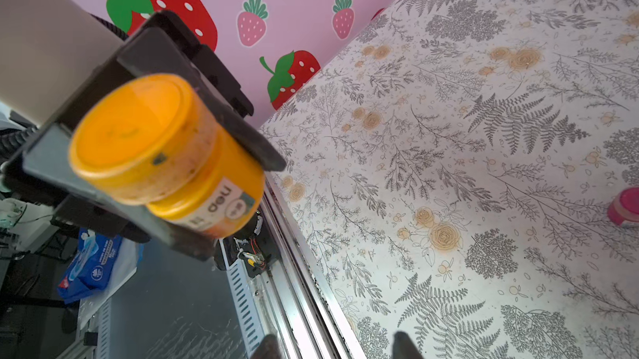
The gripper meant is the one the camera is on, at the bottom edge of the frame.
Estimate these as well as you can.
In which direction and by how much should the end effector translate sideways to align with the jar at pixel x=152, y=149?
Left by 1.6 in.
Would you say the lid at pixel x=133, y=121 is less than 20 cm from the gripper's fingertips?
Yes.
